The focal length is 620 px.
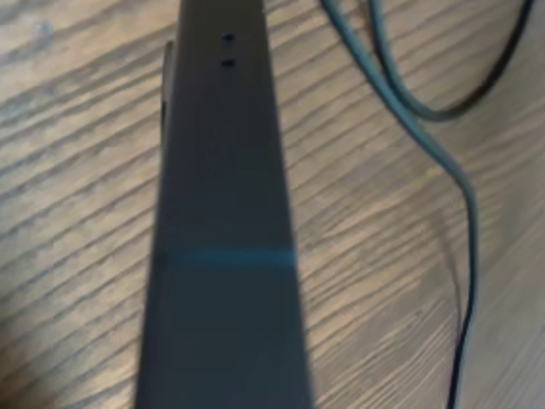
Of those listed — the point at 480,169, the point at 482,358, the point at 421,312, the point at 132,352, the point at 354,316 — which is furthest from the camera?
the point at 482,358

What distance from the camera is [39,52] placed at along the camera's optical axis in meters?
0.160

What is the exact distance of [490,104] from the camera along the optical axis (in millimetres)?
364

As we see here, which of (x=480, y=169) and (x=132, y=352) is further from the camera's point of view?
(x=480, y=169)

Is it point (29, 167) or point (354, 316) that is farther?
point (354, 316)

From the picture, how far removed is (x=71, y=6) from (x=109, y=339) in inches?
3.83

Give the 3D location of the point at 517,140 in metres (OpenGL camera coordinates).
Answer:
(0.143, 0.037, -0.396)

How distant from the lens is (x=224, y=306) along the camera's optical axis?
0.063m

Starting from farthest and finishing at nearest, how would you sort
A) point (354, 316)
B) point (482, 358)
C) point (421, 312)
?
1. point (482, 358)
2. point (421, 312)
3. point (354, 316)

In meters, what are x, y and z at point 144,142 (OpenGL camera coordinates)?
(-0.040, 0.019, -0.189)

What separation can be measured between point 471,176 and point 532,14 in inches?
4.34

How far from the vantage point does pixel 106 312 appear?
183 mm

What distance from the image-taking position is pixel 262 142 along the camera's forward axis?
0.078m

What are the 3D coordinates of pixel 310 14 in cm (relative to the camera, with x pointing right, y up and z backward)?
(1.3, 7.1, -24.3)

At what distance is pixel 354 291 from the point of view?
0.284 metres

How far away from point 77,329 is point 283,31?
0.129m

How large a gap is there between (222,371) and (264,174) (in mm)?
26

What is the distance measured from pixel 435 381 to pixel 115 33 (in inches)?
10.48

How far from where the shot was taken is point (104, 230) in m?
0.181

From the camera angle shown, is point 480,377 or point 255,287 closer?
point 255,287

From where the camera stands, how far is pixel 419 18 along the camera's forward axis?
300mm

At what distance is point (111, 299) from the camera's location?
185mm

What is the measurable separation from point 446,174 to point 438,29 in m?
0.072
